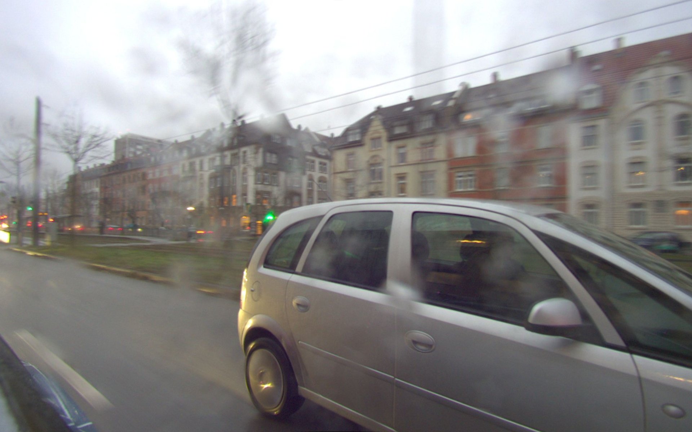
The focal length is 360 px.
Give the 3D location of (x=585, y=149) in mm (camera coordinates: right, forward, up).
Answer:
(21080, 30974, 5436)

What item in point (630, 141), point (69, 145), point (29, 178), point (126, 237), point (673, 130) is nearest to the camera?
point (69, 145)

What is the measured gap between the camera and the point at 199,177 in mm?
70028

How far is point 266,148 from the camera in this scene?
60.0 m

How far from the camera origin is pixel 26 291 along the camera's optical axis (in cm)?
809

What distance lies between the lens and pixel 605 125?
3023 centimetres

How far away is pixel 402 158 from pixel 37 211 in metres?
37.0

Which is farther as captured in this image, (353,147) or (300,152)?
(300,152)

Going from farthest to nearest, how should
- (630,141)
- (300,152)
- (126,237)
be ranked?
1. (300,152)
2. (126,237)
3. (630,141)

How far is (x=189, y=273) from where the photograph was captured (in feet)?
31.2

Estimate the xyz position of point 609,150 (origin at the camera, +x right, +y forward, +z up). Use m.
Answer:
(22.39, 29.97, 5.21)

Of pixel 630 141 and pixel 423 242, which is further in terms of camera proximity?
pixel 630 141

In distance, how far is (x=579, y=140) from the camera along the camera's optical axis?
31187mm

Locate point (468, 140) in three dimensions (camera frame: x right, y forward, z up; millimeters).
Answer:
(13278, 37404, 7547)

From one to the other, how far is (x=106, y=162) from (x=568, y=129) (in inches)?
1440

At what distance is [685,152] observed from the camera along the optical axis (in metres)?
27.0

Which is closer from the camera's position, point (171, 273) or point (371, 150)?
point (171, 273)

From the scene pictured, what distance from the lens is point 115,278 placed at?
9859 mm

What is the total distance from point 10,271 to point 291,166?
172 feet

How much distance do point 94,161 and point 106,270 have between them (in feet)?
34.7

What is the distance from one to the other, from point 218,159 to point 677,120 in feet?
203

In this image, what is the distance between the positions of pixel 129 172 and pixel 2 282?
119ft

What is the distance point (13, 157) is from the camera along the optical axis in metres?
24.5
